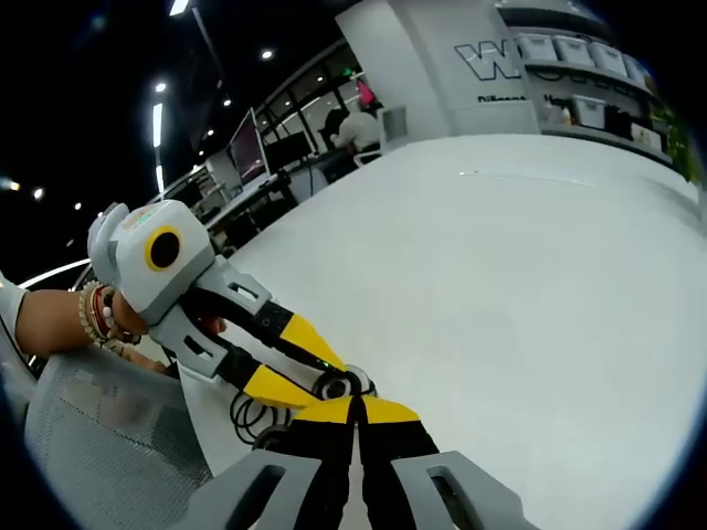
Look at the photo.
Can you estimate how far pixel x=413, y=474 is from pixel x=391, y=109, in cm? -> 198.6 centimeters
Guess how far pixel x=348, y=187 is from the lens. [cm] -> 61.7 centimeters
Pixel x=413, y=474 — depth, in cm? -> 4.5 centimeters
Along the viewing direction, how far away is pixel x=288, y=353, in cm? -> 14.9 centimeters
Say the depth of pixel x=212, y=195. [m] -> 3.314 meters
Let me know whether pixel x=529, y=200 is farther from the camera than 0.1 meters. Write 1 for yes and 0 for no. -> 1
